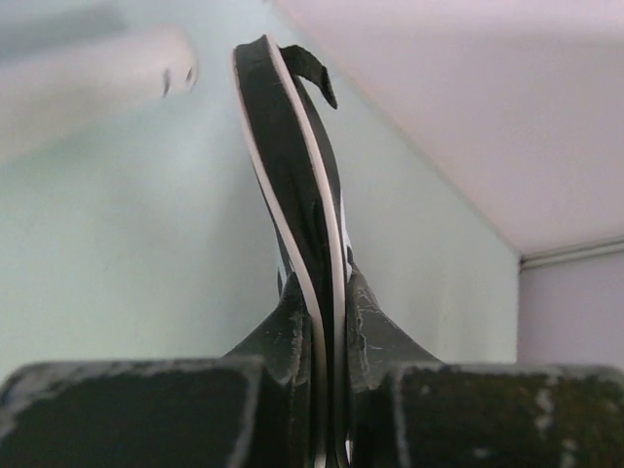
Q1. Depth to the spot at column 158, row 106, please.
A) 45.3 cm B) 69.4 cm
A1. A)

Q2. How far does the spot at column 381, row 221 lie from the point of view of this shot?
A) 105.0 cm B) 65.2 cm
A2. B)

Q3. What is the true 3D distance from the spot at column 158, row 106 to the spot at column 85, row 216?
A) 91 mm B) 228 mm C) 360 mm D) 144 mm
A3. D)

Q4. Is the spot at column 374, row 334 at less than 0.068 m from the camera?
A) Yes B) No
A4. B)

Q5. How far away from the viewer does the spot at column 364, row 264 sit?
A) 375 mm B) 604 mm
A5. B)

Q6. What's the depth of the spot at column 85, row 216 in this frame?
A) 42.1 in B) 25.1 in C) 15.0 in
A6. C)

